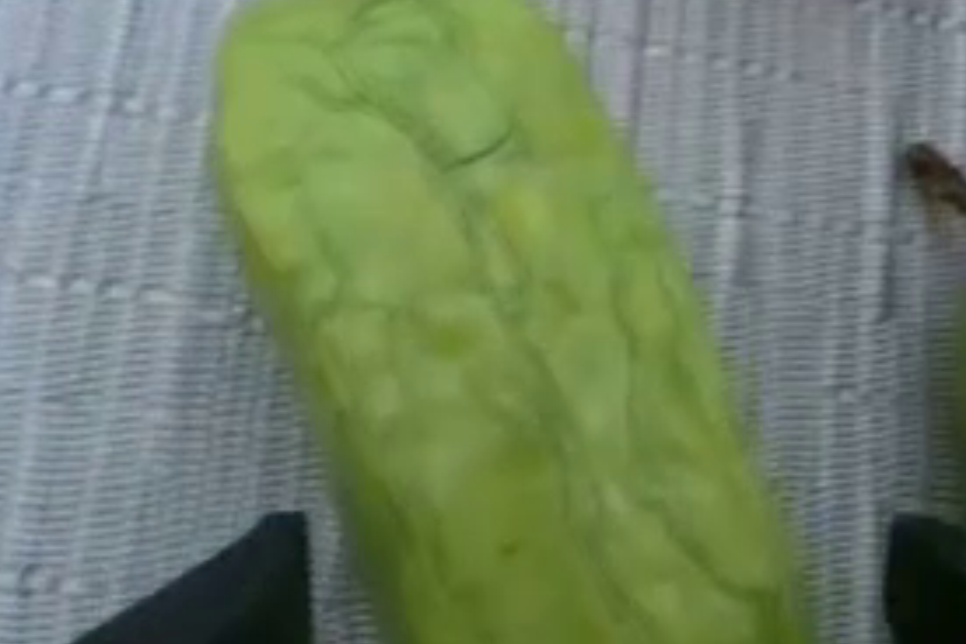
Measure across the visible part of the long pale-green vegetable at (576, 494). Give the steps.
Real size ≈ 3.5 cm
Edges: (362, 574), (743, 433)
Size in the image = √((743 − 362)² + (574 − 433)²) = 406 px
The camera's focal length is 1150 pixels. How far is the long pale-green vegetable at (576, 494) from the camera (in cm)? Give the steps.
Depth = focal length × real size / size in the image = 1150 × 3.5 / 406 = 9.9 cm
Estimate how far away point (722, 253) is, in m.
0.143
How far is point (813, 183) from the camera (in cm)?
14.8
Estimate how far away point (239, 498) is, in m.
0.124
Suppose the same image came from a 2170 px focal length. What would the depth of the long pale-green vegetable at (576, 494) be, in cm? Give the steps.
Depth = focal length × real size / size in the image = 2170 × 3.5 / 406 = 18.7 cm
